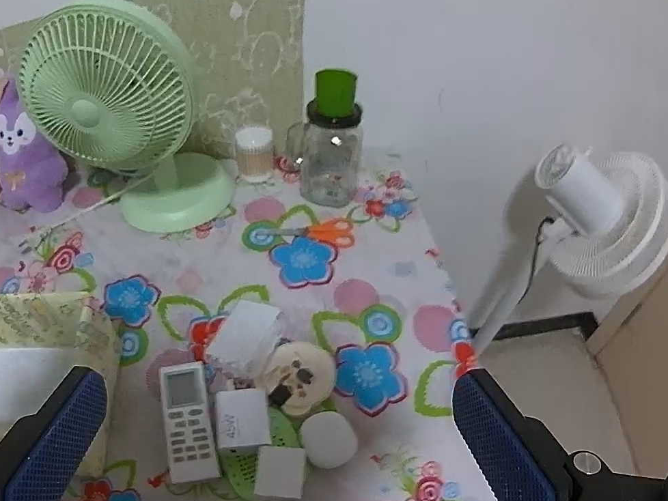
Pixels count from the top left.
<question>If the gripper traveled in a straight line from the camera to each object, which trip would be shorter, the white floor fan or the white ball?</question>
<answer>the white ball</answer>
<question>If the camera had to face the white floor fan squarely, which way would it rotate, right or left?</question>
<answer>right</answer>
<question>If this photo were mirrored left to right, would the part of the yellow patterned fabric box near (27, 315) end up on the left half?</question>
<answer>no</answer>
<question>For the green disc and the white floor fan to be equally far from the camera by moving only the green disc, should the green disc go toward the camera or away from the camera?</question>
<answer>away from the camera</answer>
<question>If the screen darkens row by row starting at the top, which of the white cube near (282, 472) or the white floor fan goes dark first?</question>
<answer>the white floor fan</answer>
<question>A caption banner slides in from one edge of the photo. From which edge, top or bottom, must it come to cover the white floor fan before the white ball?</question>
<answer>top</answer>
